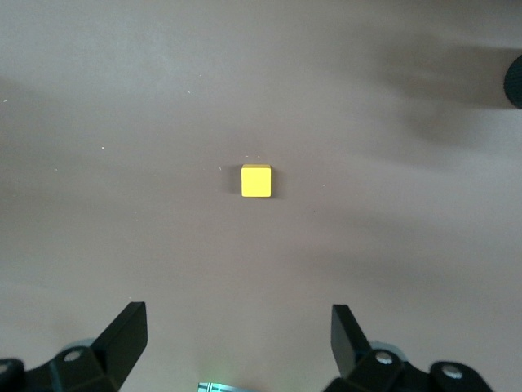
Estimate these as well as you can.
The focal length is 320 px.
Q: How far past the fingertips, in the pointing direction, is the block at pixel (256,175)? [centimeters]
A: About 37.6 centimeters.
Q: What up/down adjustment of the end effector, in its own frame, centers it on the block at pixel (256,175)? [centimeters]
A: Up 5.2 centimeters.
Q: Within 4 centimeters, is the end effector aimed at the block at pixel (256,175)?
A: No.
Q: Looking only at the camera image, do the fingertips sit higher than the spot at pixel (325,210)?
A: No.
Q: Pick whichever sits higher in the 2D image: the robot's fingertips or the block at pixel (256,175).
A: The block at pixel (256,175).
